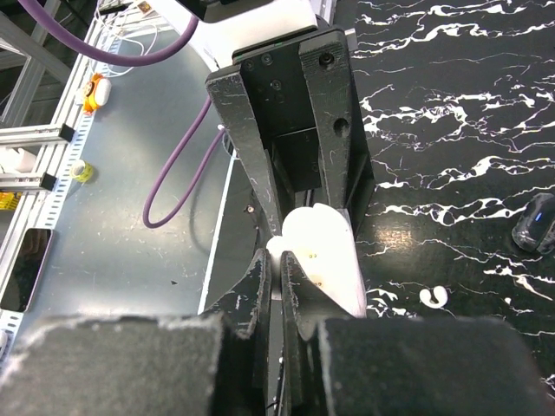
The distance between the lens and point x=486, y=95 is 437 mm.
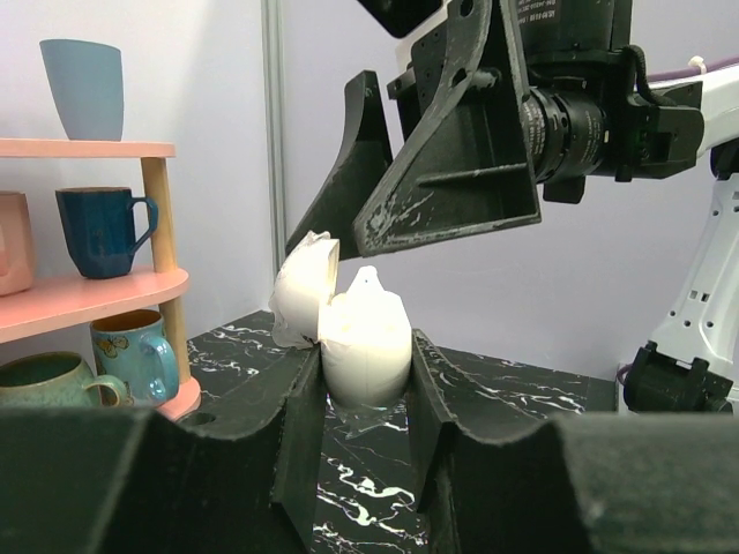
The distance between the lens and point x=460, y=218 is 180 mm.
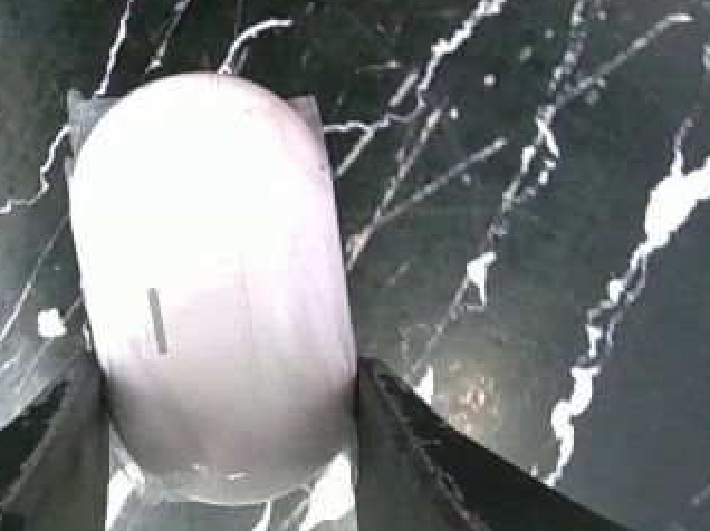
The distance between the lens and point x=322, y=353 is 128 mm.
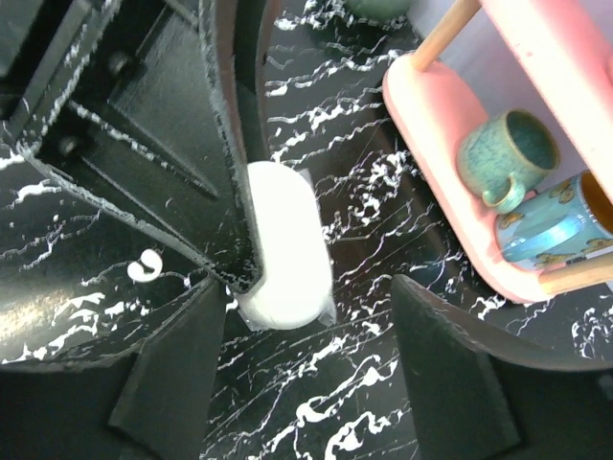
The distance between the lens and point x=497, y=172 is 440 mm.
